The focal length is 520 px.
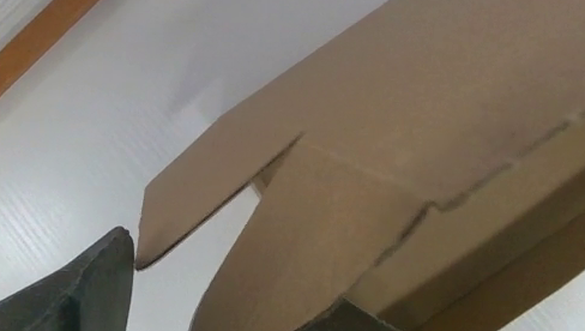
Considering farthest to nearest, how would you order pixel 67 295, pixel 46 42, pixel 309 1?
1. pixel 309 1
2. pixel 46 42
3. pixel 67 295

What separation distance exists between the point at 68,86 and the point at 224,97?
11.1 centimetres

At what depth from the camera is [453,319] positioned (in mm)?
350

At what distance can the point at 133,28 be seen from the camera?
14.04 inches

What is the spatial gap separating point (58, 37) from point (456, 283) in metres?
0.317

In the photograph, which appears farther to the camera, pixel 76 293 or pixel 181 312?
pixel 181 312

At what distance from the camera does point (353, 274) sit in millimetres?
89

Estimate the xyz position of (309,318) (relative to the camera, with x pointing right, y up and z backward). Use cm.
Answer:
(0.3, -2.6, -8.7)

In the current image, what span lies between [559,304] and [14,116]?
39.0 cm

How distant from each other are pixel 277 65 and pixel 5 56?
18.6cm

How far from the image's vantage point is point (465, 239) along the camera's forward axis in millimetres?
363

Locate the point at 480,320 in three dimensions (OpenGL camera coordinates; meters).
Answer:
(0.116, -0.098, -0.342)

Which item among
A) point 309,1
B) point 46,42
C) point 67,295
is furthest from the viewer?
point 309,1

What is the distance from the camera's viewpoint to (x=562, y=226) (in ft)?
1.216

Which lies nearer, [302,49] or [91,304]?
[91,304]

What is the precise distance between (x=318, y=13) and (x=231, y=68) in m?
0.072

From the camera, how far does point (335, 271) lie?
92 millimetres

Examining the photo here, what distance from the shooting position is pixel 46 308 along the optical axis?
81 mm

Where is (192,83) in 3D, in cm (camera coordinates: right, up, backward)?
(-7.0, 5.7, -35.7)

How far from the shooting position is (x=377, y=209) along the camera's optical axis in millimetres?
92

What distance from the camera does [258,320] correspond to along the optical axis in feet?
0.318

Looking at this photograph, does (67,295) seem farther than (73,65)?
No

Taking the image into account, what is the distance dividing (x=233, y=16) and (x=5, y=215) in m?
0.213
